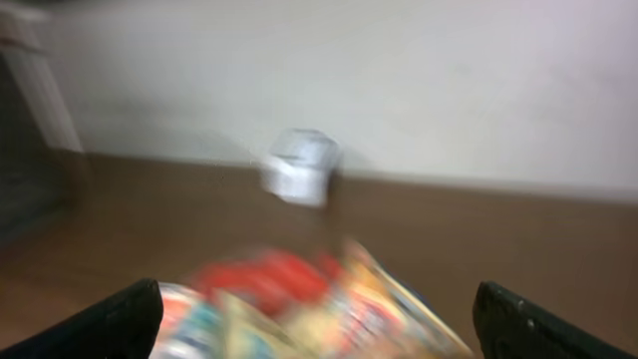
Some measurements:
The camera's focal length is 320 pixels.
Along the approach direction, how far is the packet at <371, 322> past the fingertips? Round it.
Approximately 0.11 meters.

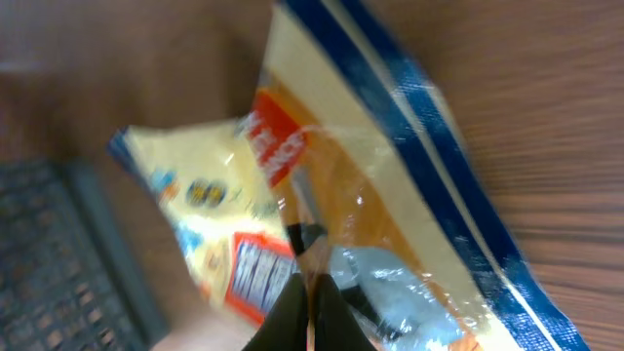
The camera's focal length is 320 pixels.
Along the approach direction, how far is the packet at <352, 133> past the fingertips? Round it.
Approximately 0.07 meters.

